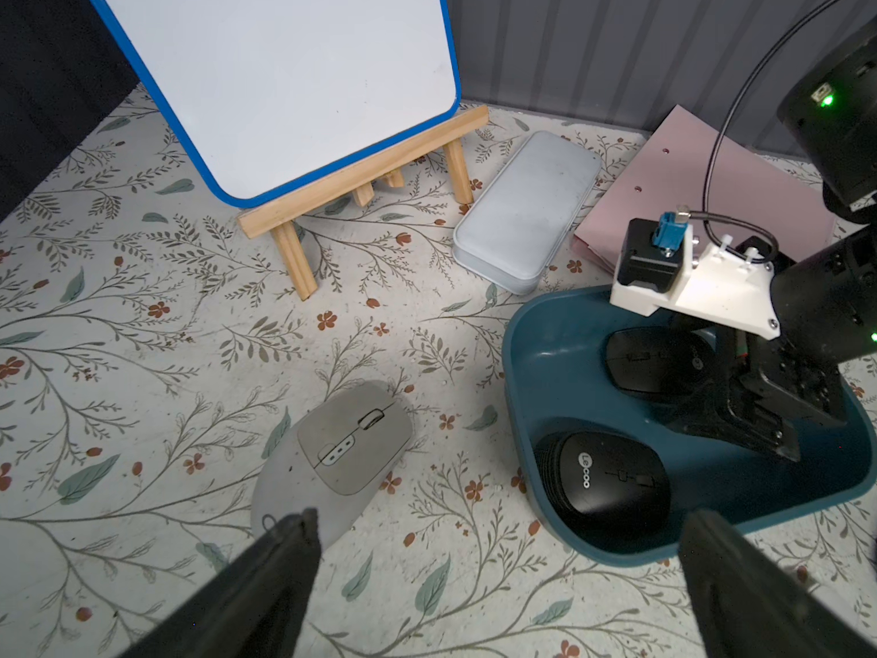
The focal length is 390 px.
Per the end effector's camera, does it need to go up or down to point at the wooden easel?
Up.
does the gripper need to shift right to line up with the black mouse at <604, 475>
Yes.
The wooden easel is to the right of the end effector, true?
No.
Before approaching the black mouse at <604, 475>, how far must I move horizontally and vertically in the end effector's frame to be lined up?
Right: 73 mm, then down: 115 mm.
